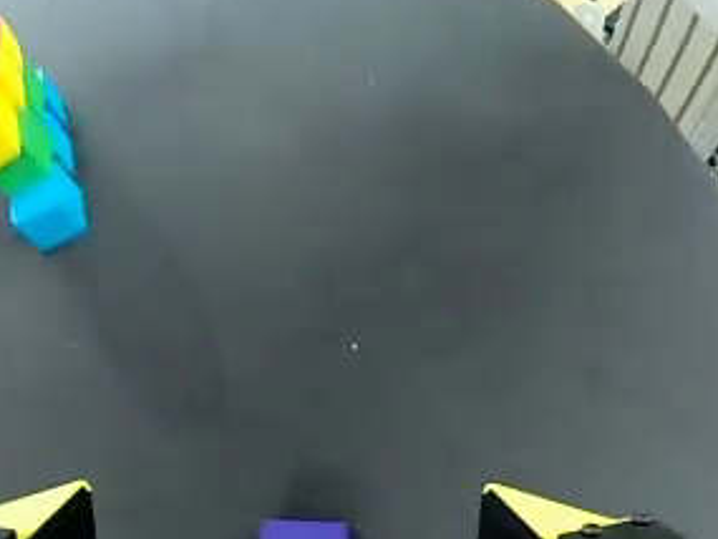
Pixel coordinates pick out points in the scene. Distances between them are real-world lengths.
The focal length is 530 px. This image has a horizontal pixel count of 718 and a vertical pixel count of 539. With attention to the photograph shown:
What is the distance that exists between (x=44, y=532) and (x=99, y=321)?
0.582ft

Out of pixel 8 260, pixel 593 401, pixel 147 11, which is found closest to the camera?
pixel 593 401

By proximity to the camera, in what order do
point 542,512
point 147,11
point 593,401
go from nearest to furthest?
point 542,512 < point 593,401 < point 147,11

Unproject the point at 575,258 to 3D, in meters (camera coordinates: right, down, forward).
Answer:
(0.103, -0.006, 0.237)

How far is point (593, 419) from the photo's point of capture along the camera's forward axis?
20.4 centimetres

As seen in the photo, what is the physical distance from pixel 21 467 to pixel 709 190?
389 millimetres

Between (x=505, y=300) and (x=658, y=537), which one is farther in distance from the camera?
(x=505, y=300)

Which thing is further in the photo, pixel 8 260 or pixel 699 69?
pixel 699 69

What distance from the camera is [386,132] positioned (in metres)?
0.273

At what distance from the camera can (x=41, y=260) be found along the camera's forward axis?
248 millimetres

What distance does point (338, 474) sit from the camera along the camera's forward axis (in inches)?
7.85

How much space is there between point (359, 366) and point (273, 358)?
0.120 ft

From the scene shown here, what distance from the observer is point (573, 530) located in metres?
0.082

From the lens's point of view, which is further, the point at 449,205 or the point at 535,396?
the point at 449,205

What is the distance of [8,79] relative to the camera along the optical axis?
0.674ft

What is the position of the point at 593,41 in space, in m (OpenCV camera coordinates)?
(0.159, -0.150, 0.305)

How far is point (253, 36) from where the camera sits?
12.33 inches

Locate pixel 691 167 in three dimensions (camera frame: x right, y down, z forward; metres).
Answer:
(0.195, -0.060, 0.260)

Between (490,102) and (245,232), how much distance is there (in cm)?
15.2

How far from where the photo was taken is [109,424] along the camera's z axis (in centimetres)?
20.9

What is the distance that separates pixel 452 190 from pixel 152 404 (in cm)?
17.2

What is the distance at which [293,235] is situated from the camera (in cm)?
24.7

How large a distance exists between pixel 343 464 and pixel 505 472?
0.215ft
